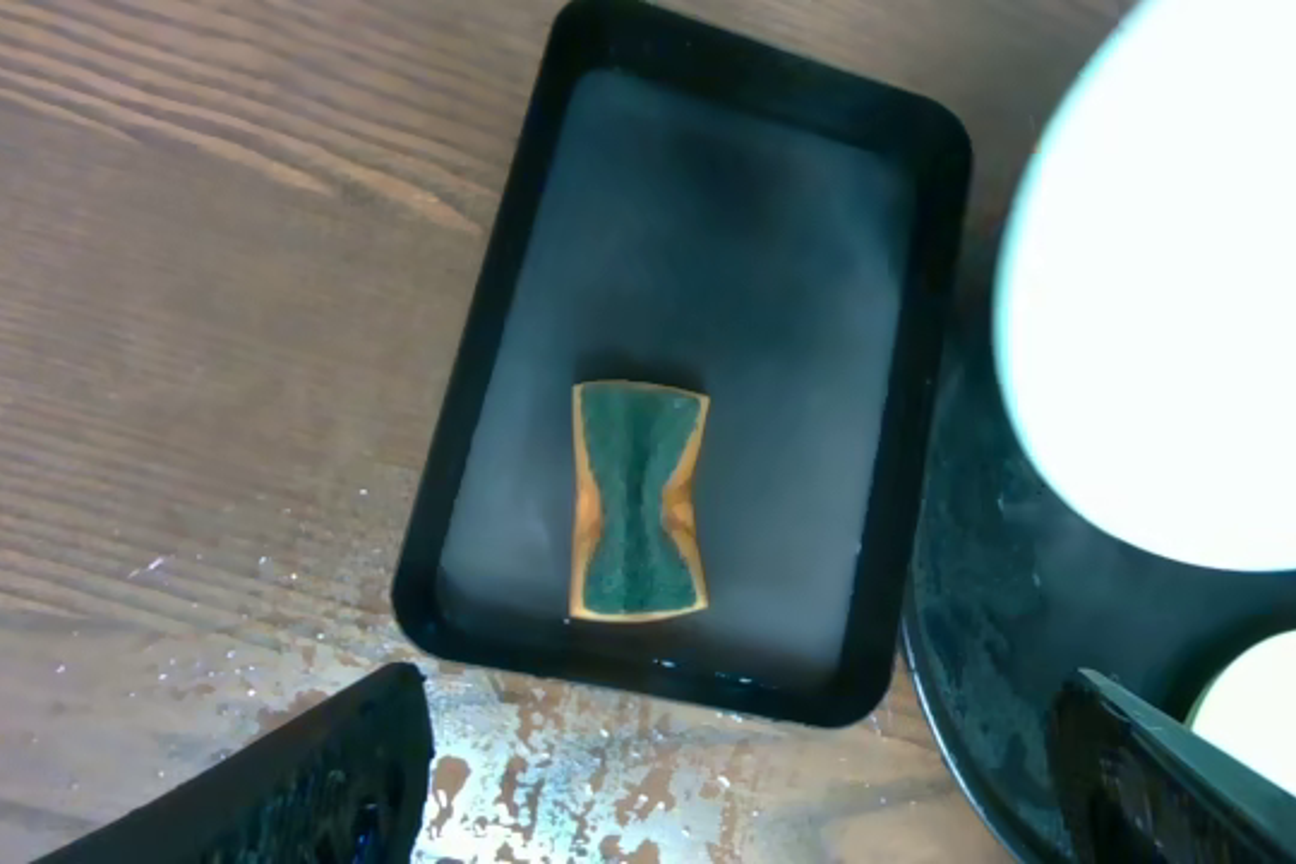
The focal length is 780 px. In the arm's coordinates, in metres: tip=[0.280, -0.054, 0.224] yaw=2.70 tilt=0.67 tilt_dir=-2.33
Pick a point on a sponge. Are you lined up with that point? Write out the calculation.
Sponge: at (634, 502)
Where the gripper would land if lowered straight down: (604, 615)
Error right in the picture ≈ 0.011 m
Error up in the picture ≈ 0.043 m
Picture right, in the arm's axes = (cos(yaw), sin(yaw)) = (cos(2.70), sin(2.70)) = (-0.904, 0.427)
Picture up, in the arm's axes = (-sin(yaw), cos(yaw)) = (-0.427, -0.904)
Move = error right · picture right + error up · picture up = 0.011 · (-0.904, 0.427) + 0.043 · (-0.427, -0.904) = (-0.028, -0.034) m
Goal = tip + move = (0.280, -0.054) + (-0.028, -0.034) = (0.252, -0.088) m
Distance to move = √((-0.028)² + (-0.034)²) = 0.044 m
Lined up (within 0.02 m)? 0.044 ≥ 0.02, so no
